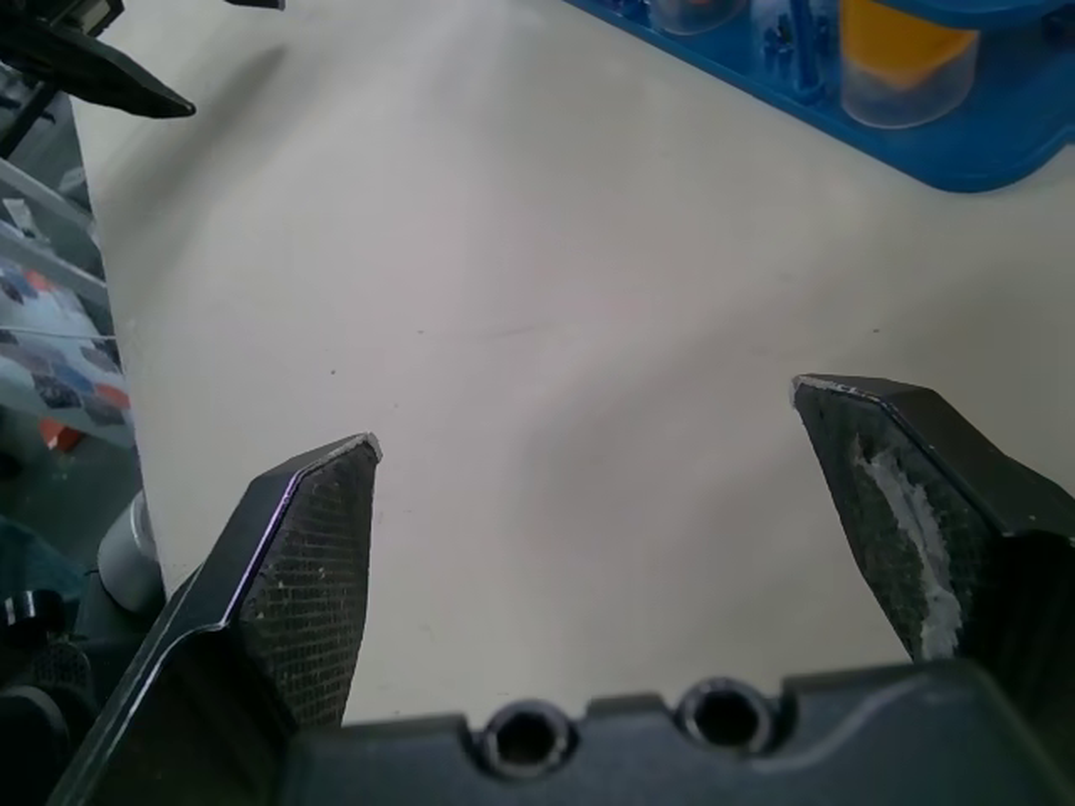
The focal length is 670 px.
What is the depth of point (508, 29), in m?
0.24
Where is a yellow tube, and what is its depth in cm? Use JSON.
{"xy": [907, 59], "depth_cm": 13.5}
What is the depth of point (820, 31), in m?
0.16
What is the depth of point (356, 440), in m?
0.10
